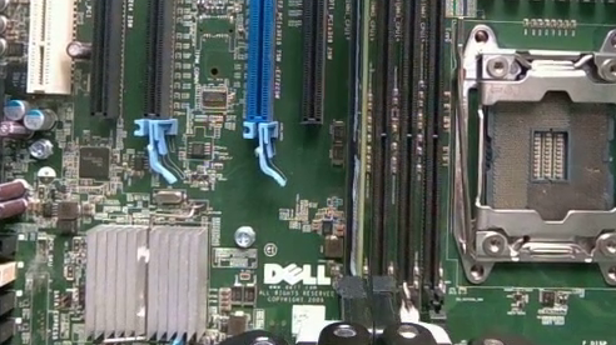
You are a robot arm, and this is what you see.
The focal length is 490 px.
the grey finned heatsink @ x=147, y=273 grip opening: 1.8 inches
